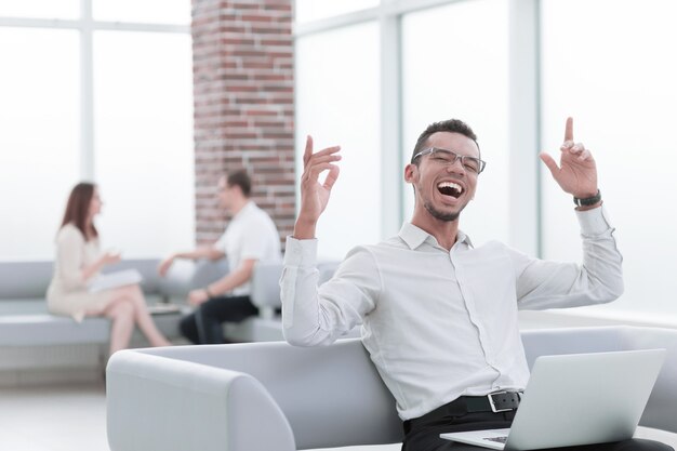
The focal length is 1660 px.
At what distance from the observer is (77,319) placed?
415 inches

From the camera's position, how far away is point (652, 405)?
4906 millimetres

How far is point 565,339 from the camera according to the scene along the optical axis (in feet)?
16.5

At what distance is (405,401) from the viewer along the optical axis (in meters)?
4.46

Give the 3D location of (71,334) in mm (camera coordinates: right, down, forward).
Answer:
(-1697, 695, 10539)

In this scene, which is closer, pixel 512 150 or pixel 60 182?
pixel 512 150

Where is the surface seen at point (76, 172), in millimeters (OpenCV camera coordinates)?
(-2040, -412, 12882)

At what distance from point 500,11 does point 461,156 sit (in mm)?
5351

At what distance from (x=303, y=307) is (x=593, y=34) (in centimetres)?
520

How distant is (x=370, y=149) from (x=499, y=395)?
24.3ft

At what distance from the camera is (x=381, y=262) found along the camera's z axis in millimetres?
4543

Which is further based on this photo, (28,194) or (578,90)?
(28,194)

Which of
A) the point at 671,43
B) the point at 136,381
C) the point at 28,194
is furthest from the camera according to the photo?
the point at 28,194

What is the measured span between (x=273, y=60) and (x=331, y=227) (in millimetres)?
1349

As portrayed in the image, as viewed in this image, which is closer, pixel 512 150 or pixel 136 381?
pixel 136 381

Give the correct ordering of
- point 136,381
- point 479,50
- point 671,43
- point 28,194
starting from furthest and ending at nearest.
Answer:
point 28,194, point 479,50, point 671,43, point 136,381

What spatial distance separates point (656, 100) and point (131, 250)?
581cm

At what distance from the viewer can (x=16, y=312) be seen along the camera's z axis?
11337 millimetres

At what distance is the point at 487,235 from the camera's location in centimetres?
1019

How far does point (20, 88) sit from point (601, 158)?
5416mm

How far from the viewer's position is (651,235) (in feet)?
27.9

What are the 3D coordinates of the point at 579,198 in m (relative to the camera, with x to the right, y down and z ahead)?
(0.69, -0.08, 4.77)

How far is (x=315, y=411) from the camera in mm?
4482
